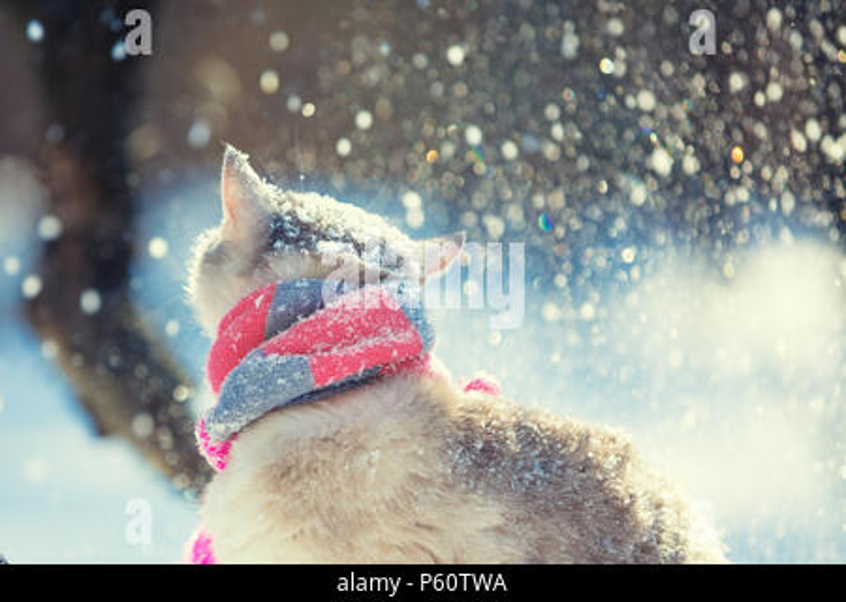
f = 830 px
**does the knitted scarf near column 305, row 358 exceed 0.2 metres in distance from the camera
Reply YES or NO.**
YES

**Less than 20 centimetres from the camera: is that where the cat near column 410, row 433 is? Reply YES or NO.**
NO

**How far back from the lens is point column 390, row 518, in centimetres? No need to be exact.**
Its depth is about 36 centimetres.

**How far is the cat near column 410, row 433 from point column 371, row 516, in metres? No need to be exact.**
The distance is about 0.04 metres.

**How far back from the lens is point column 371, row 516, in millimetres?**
365 millimetres or so.

